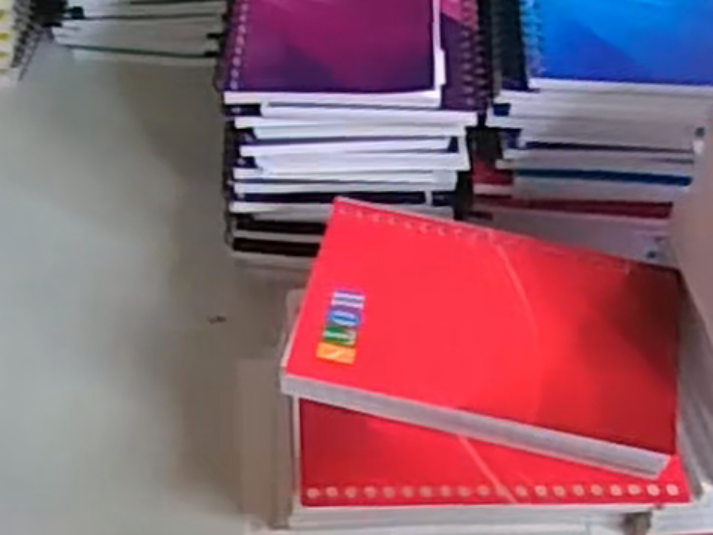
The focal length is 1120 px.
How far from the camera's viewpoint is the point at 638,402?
384 millimetres

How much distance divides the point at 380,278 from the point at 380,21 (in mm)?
103

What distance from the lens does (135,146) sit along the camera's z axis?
0.553 metres

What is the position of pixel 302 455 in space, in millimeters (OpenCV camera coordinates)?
(-19, 64, 390)

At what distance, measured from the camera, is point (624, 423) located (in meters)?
0.380

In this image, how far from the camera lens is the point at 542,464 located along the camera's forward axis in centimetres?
38.5

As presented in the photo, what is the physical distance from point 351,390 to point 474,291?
59 millimetres

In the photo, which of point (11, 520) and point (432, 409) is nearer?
point (432, 409)

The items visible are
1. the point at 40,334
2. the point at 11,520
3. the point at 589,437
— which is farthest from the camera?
the point at 40,334

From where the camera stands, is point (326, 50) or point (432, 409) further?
point (326, 50)

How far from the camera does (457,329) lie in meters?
0.399

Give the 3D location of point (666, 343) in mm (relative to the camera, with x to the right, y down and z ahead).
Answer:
(108, 26, 400)

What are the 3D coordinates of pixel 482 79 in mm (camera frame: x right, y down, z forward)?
(48, -73, 433)

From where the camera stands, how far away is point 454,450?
0.386 m

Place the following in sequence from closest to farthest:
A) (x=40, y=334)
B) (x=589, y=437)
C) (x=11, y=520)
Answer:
1. (x=589, y=437)
2. (x=11, y=520)
3. (x=40, y=334)

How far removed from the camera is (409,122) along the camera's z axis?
42.3 centimetres

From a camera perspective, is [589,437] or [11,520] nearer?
[589,437]

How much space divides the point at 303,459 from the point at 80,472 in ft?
0.341

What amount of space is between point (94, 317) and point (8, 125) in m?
0.127

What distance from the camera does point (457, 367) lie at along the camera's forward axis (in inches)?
15.36

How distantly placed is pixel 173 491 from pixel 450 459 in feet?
0.388

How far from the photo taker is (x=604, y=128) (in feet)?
1.401

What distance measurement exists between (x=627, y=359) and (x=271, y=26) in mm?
183
